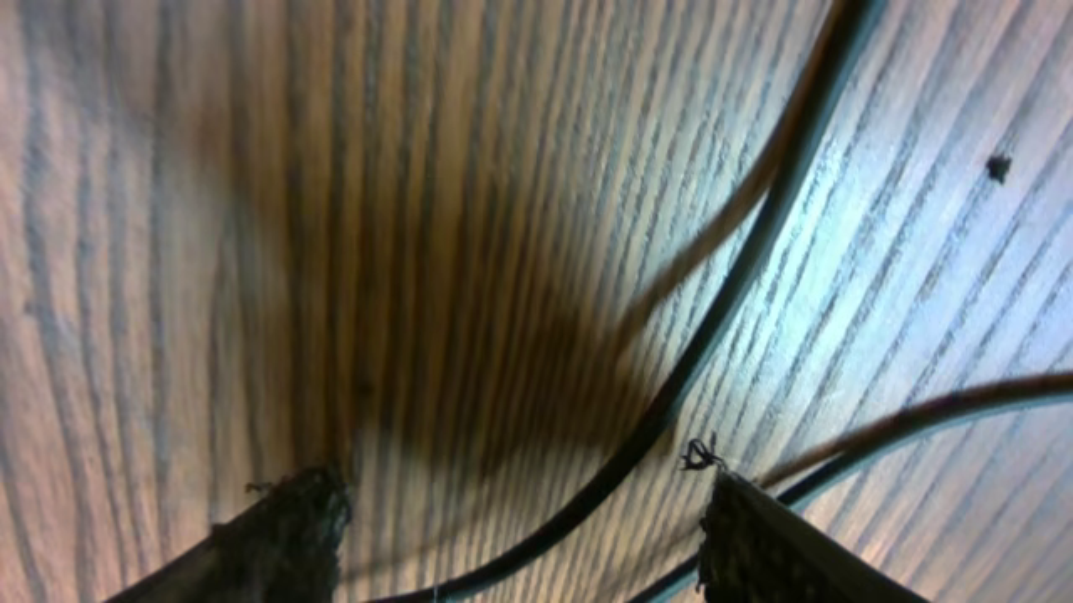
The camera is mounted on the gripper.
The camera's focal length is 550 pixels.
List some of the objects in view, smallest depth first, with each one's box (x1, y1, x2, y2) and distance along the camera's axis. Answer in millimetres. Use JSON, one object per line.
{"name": "black cable", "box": [374, 0, 882, 603], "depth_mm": 73}
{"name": "small black debris", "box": [986, 154, 1013, 184], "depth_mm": 84}
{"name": "small black debris", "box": [681, 432, 726, 471], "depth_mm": 105}
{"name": "black cable", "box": [630, 374, 1073, 603], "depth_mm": 106}

